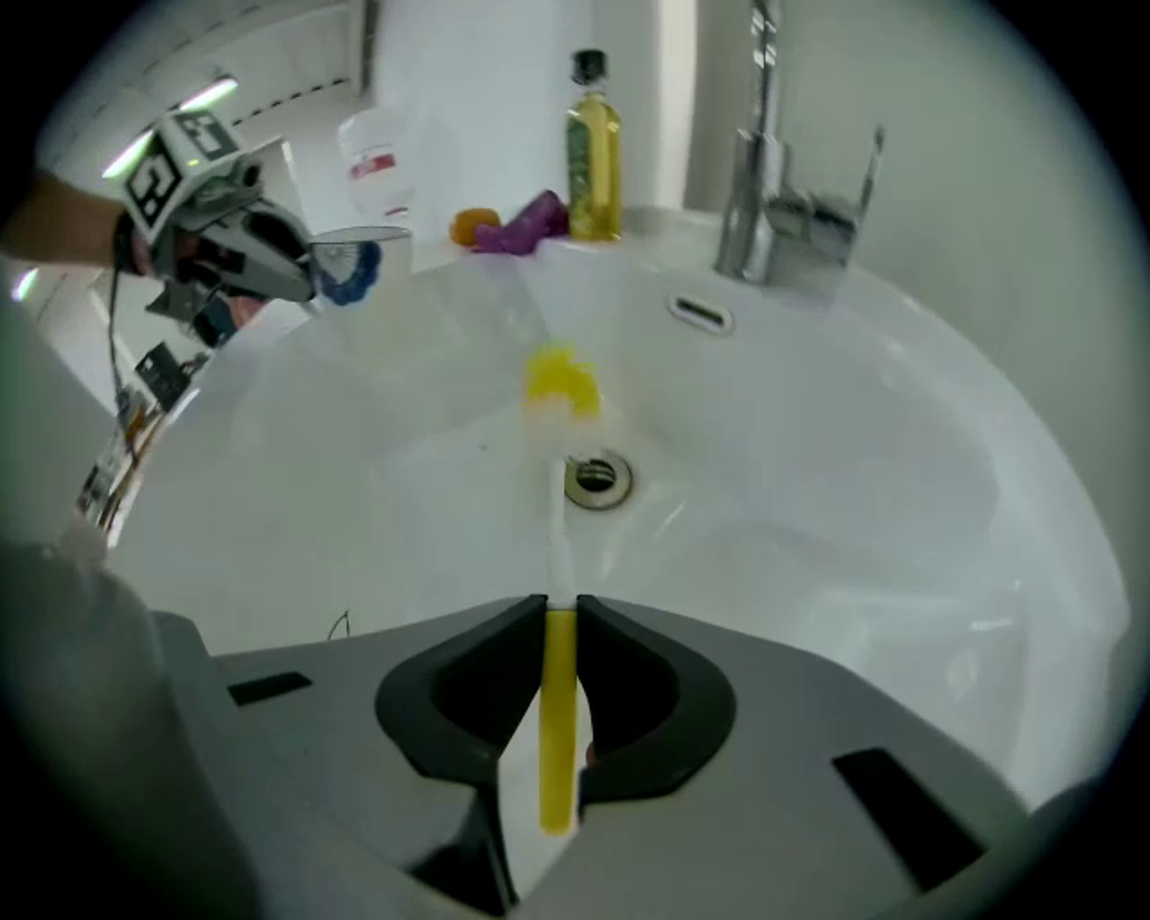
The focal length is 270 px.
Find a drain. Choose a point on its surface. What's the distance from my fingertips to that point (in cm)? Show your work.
Where the fingertips would meet: at (553, 587), depth ≈ 10.7 cm
Drain: at (597, 484), depth ≈ 22.2 cm
Forward = object depth - fingertip depth = 22.2 - 10.7 = 11.5 cm
Right of the fingertips ≈ 2.9 cm
Down from the fingertips ≈ -3.3 cm
Straight-line distance = √(forward² + right² + down²) = √(11.5² + 2.9² + (-3.3)²) = 12.3 cm
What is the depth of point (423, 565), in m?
0.19
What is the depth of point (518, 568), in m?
0.19
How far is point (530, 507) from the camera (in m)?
0.22
